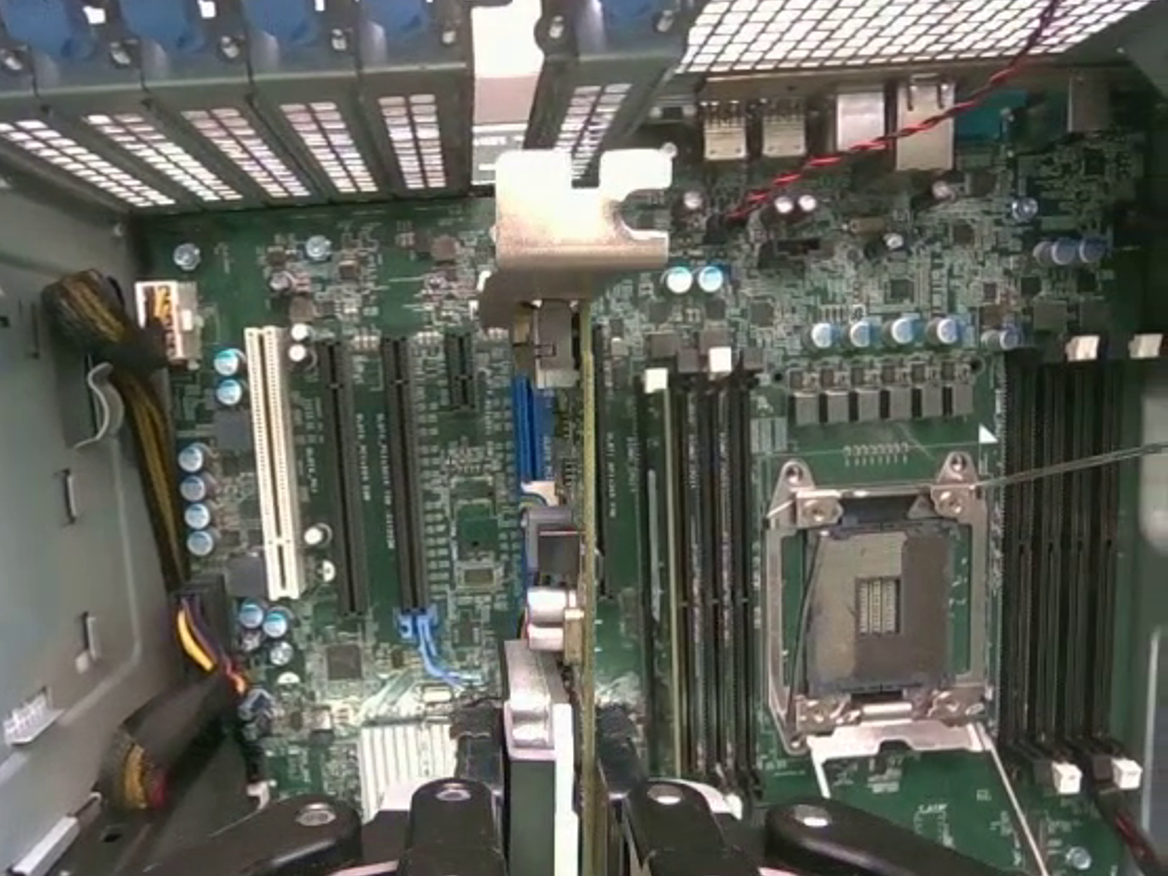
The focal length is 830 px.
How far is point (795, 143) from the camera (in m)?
0.246
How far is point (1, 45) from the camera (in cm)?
14.9
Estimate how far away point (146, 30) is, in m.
0.143
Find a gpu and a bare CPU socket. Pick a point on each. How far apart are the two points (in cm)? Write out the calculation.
Gpu: pixel (538, 736), depth ≈ 13.4 cm
Bare CPU socket: pixel (874, 589), depth ≈ 27.9 cm
Gap across the image ≈ 12.2 cm
Depth gap = 27.9 - 13.4 = 14.5 cm
Straight-line distance = √(gap across the image² + depth gap²) = √(12.2² + 14.5²) = 18.9 cm
